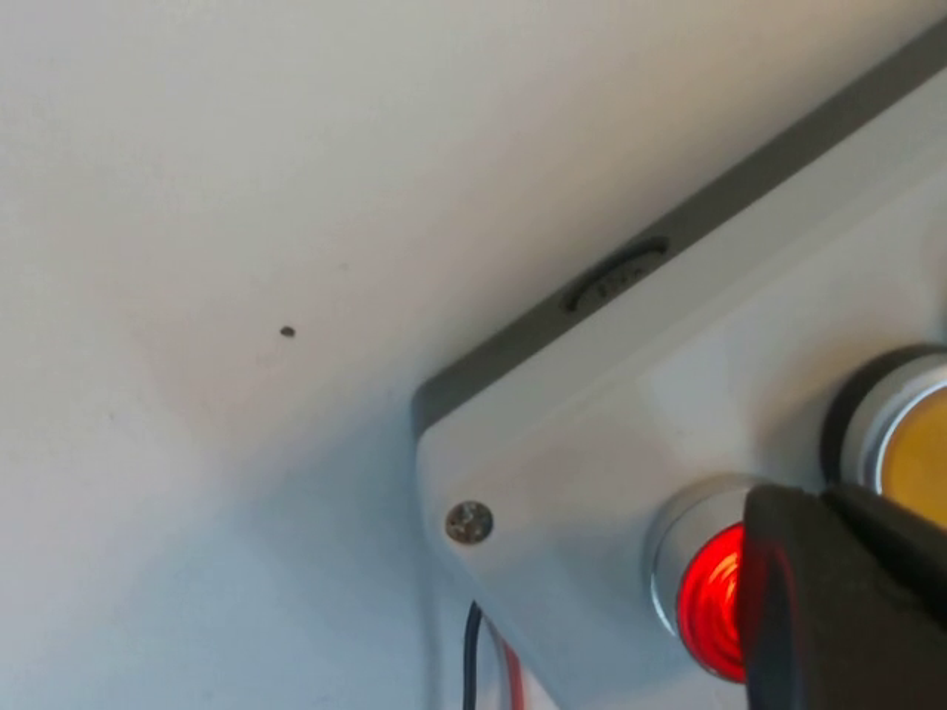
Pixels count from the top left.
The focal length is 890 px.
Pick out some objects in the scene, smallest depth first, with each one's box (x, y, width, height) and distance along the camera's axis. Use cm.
1. yellow push button: [882, 389, 65, 139]; 12.1 cm
2. red illuminated button: [645, 476, 113, 206]; 12.2 cm

